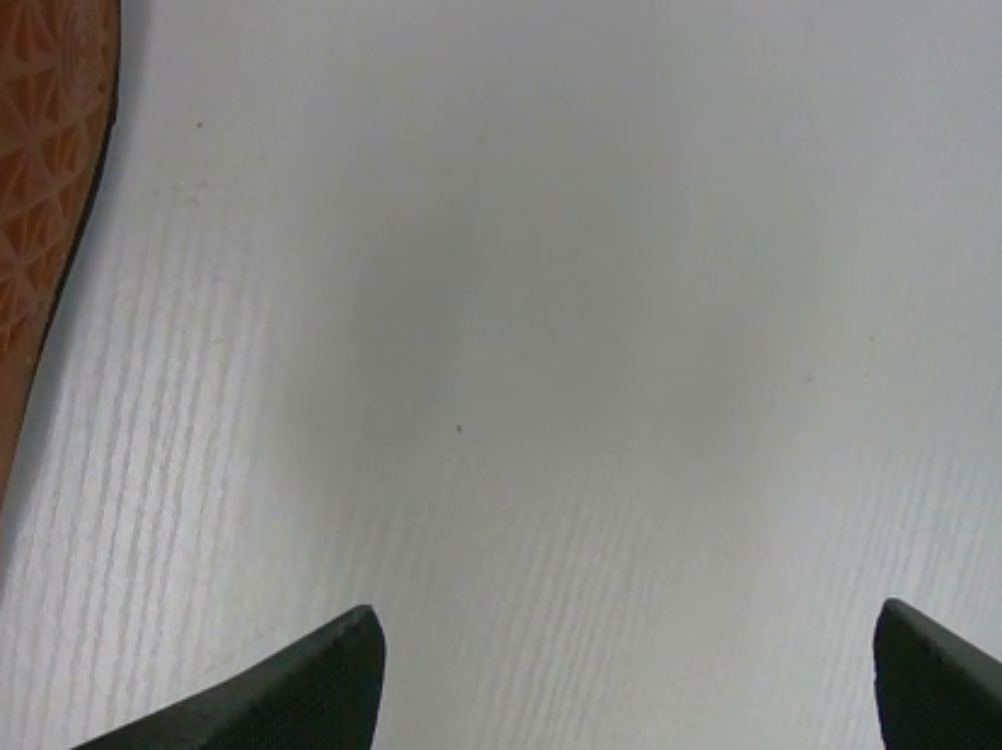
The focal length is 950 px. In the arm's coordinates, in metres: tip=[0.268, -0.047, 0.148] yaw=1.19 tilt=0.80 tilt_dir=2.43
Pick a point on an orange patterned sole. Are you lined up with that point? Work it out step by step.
Orange patterned sole: at (18, 83)
Where the gripper would land, going straight down: (478, 510)
Gap right in the image ≈ -0.095 m
Gap up in the image ≈ 0.094 m
Image right, in the arm's axes = (cos(yaw), sin(yaw)) = (cos(1.19), sin(1.19)) = (0.372, 0.928)
Image up, in the arm's axes = (-sin(yaw), cos(yaw)) = (-0.928, 0.372)
Move = gap right × image right + gap up × image up = -0.095 × (0.372, 0.928) + 0.094 × (-0.928, 0.372) = (-0.123, -0.053) m
Target = tip + move = (0.268, -0.047) + (-0.123, -0.053) = (0.145, -0.100) m
Length of the move = √((-0.123)² + (-0.053)²) = 0.134 m
Lined up (within 0.02 m)? 0.134 ≥ 0.02, so no
